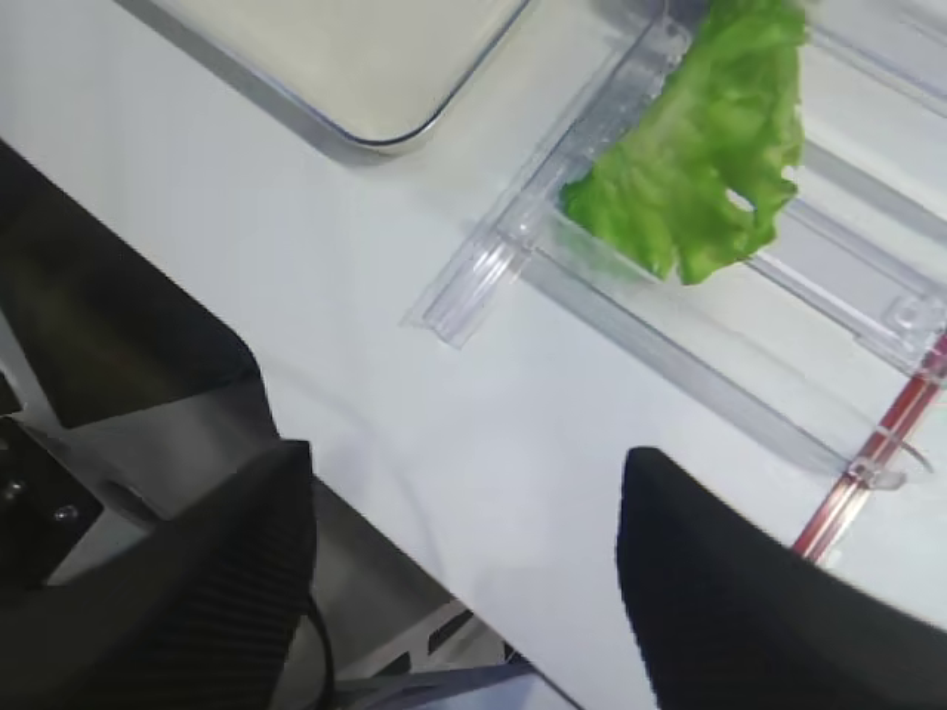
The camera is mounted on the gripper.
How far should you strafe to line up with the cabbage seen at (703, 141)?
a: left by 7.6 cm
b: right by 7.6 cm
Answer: b
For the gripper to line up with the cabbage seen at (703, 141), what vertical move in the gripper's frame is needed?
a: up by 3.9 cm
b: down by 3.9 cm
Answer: a
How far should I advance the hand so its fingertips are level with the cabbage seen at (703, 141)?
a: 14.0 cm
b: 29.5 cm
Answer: a
